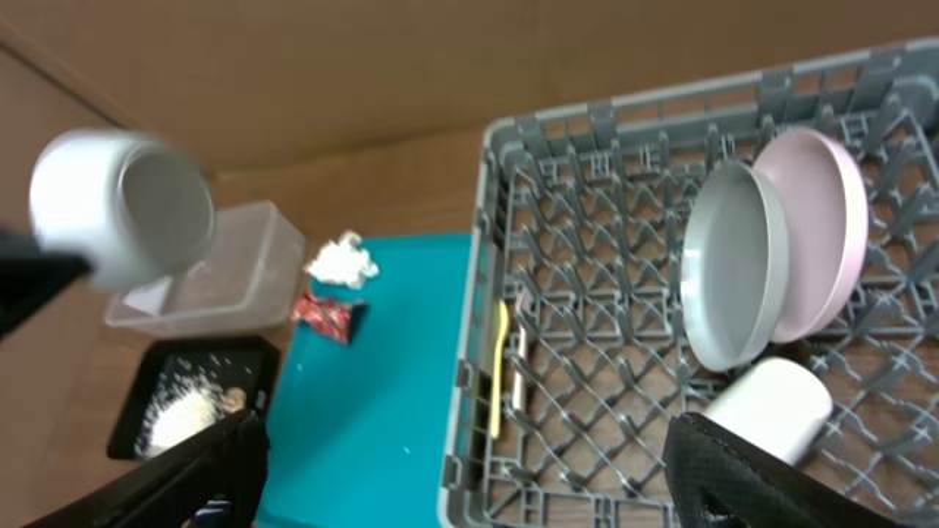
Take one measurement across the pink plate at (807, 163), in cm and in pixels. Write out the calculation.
Real size ≈ 16.2 cm
Edge pixels: (804, 128), (825, 325)
Size in the image = √((825 − 804)² + (325 − 128)²) = 198 px
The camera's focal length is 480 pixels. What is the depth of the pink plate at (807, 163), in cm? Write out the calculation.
Depth = focal length × real size ÷ size in the image = 480 × 16.2 ÷ 198 = 39.3 cm
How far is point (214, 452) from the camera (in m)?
0.08
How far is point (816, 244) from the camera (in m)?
0.38
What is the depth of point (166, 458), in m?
0.07
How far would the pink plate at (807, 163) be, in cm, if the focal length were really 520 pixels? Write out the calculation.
Depth = focal length × real size ÷ size in the image = 520 × 16.2 ÷ 198 = 42.5 cm
